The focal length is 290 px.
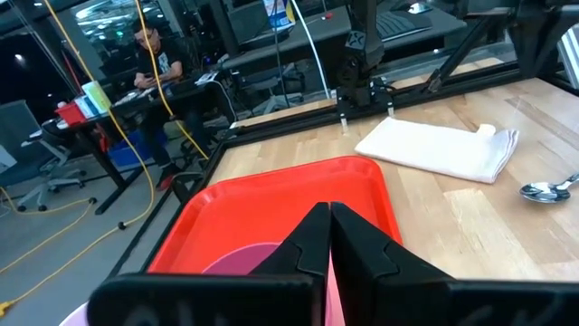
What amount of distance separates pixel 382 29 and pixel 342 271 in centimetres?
111.7

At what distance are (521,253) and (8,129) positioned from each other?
4008 millimetres

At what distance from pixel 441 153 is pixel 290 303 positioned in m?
0.508

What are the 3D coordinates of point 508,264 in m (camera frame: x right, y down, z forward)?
(0.225, 0.103, 0.301)

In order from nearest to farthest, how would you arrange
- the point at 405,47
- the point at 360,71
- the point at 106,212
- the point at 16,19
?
1. the point at 360,71
2. the point at 405,47
3. the point at 106,212
4. the point at 16,19

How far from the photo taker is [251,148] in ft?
2.365

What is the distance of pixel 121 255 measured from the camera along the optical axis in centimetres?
185.6

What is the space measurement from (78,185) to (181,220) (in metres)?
3.344

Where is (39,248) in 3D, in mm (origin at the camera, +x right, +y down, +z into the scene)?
(-1956, 640, 2242)

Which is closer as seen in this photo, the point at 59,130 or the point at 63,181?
the point at 59,130

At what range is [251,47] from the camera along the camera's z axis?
1062mm

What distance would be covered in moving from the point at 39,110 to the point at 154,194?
2.068 metres

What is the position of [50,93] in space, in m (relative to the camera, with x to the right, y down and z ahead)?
(-2.807, -0.835, 3.362)

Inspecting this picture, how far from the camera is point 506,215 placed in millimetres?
351

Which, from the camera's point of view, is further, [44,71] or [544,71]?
[44,71]

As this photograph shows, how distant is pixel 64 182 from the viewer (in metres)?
3.079

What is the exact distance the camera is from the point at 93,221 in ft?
7.713

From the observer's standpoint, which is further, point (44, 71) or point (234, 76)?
point (44, 71)

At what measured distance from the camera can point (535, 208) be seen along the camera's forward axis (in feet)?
1.137

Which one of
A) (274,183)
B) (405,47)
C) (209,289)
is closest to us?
(209,289)

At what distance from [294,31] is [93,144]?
228.5 centimetres

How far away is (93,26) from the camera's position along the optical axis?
326.0 cm

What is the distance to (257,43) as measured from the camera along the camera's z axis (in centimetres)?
105.2
